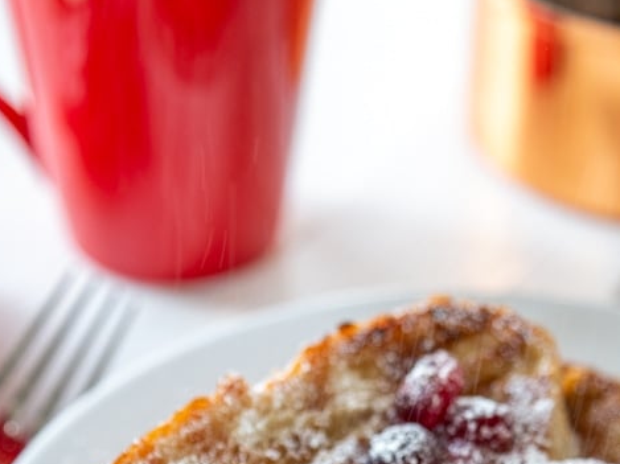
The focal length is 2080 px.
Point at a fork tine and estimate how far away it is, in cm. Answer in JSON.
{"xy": [48, 344], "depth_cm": 50.9}
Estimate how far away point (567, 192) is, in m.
0.566
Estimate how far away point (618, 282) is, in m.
0.548
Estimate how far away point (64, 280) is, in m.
0.539
